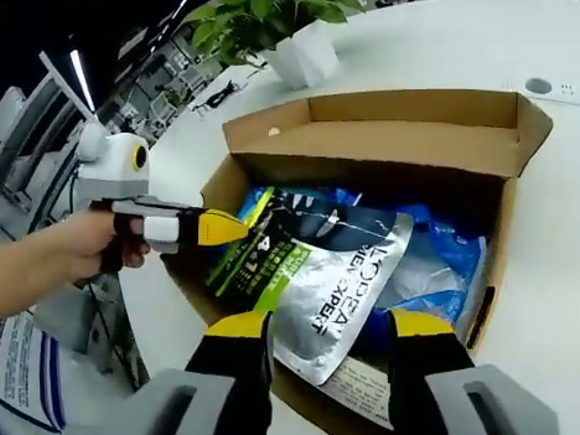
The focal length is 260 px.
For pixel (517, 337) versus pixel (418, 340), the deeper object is pixel (517, 337).
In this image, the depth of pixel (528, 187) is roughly 16 cm.
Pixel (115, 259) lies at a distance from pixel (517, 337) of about 37 cm.
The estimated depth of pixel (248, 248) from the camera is 23 cm.
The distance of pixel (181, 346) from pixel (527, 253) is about 41 cm.
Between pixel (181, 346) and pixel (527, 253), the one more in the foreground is pixel (527, 253).
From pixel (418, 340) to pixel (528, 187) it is 20 cm.
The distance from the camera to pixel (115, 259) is 24 cm.
